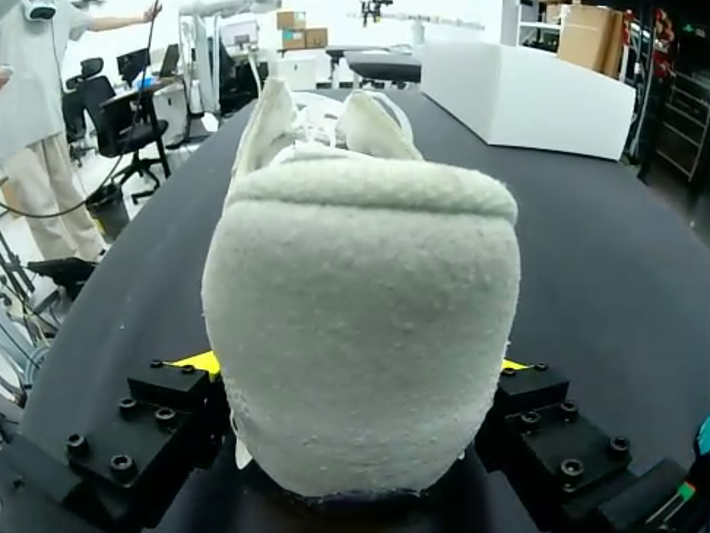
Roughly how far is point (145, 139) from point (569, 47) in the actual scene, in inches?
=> About 158.7 inches.
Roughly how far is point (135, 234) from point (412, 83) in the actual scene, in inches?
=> About 60.9 inches.
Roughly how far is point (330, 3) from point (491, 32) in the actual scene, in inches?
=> About 90.4 inches.
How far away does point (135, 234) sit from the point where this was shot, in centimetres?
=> 22.0 centimetres.
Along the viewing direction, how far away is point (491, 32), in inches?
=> 123.4 inches from the camera.
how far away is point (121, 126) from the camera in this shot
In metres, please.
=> The camera is 1.504 metres from point (121, 126).
